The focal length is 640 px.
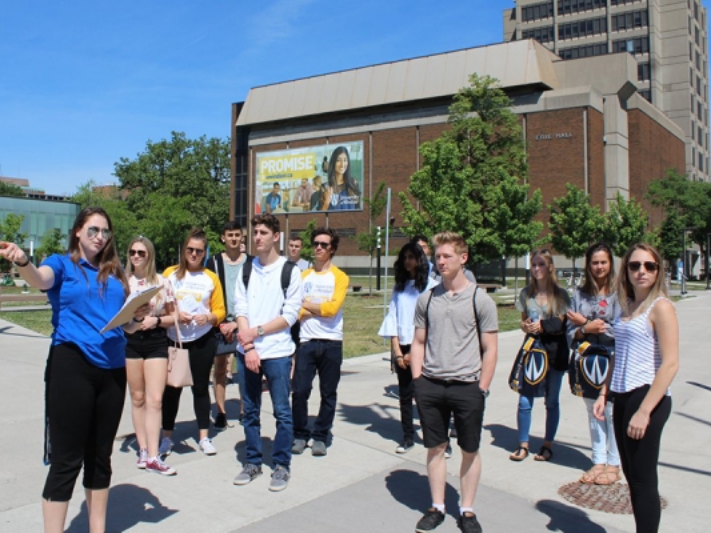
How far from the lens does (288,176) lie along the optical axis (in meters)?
61.7

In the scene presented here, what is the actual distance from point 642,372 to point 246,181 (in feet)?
212

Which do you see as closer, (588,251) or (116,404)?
(116,404)

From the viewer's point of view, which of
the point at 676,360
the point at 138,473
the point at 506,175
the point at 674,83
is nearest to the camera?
the point at 676,360

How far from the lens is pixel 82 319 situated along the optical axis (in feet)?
11.6

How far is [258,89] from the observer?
2524 inches

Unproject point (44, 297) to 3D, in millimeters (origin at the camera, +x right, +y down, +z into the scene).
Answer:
(-11103, 1119, 22793)

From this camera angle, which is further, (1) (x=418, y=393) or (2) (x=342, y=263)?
(2) (x=342, y=263)

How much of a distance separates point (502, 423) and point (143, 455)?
3895mm

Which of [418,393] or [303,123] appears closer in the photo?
[418,393]

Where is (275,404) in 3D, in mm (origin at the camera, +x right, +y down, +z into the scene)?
(-635, 1096, 5054)

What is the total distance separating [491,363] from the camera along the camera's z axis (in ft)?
13.7

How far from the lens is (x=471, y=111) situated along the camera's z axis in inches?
1529

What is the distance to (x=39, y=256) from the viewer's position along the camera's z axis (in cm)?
5336

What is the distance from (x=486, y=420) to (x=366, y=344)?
7029mm

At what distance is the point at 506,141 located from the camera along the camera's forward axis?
38640mm

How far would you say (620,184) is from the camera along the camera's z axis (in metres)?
48.9

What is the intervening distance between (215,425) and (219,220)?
7145 cm

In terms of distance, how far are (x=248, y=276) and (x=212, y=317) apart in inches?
26.1

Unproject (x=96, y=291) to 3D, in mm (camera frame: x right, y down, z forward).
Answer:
(-1459, 139, 3596)

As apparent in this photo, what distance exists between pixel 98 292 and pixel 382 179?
53297mm

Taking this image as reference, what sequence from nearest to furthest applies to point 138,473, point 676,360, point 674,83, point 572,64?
point 676,360 → point 138,473 → point 572,64 → point 674,83

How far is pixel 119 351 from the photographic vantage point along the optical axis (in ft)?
12.0
